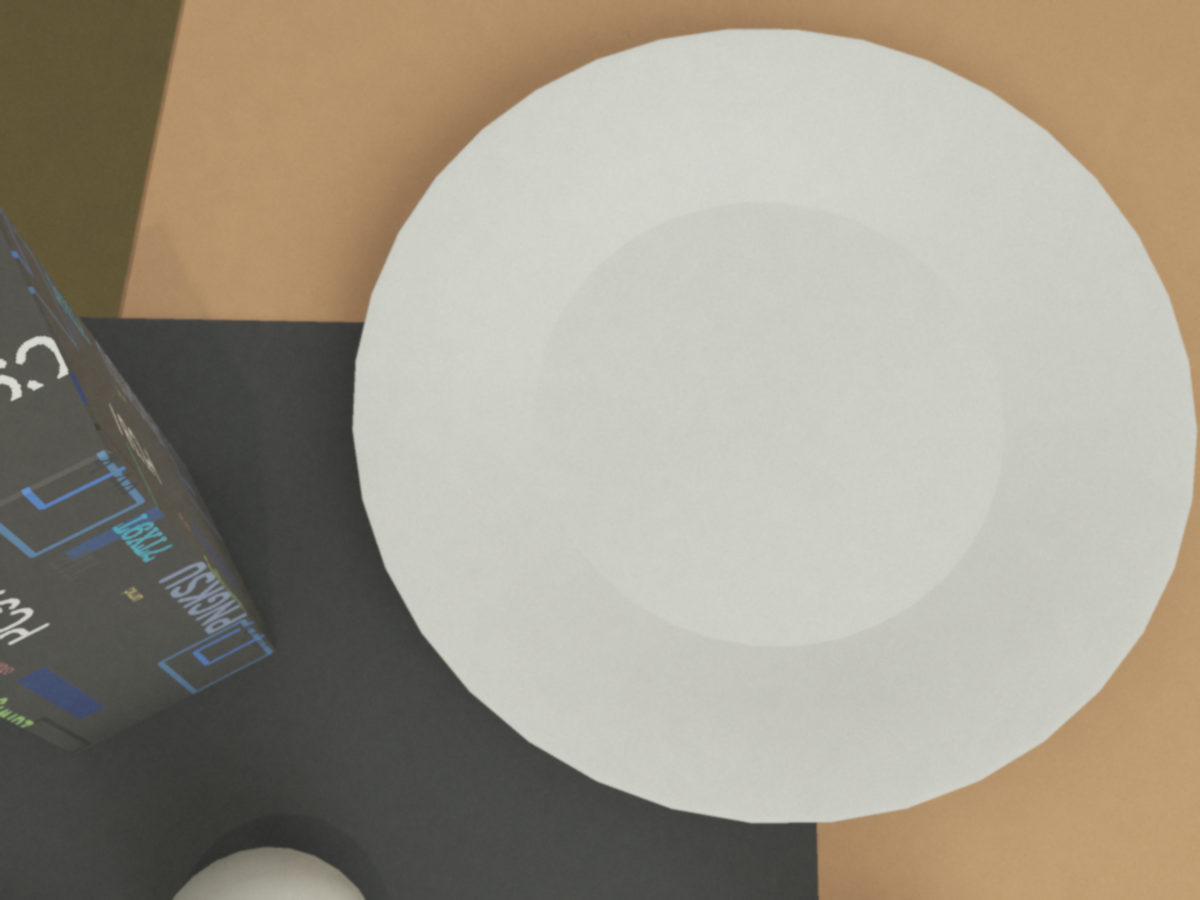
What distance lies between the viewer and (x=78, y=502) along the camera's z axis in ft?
1.190

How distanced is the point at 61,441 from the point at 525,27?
0.310 m

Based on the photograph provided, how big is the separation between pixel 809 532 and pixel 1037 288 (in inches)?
4.43

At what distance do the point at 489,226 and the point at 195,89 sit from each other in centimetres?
12.1

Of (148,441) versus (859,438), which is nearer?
(148,441)

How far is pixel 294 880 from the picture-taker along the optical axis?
46.3 cm

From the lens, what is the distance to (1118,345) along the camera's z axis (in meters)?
0.554

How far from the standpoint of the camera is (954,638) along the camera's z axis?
531 mm

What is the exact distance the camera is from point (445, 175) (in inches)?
22.25

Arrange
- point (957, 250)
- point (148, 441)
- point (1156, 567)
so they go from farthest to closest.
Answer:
point (957, 250) → point (1156, 567) → point (148, 441)

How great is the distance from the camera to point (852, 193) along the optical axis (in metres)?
0.582

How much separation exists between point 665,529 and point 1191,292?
19.7cm

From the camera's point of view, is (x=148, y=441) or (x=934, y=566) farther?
(x=934, y=566)

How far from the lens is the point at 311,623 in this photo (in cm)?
54.0

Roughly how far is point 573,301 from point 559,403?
0.036m

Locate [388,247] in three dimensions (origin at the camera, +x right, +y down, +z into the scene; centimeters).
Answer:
(-7.1, -6.8, 58.2)

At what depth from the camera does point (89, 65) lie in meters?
1.463

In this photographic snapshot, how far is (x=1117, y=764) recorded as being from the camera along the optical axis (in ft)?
1.737

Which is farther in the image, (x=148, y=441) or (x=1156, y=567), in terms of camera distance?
(x=1156, y=567)

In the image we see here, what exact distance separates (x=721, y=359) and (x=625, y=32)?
0.130 metres

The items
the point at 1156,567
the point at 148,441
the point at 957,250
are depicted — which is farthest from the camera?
the point at 957,250

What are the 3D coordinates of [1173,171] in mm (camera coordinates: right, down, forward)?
(198, -96, 594)

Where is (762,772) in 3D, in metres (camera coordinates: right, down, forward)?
(0.048, 0.095, 0.509)
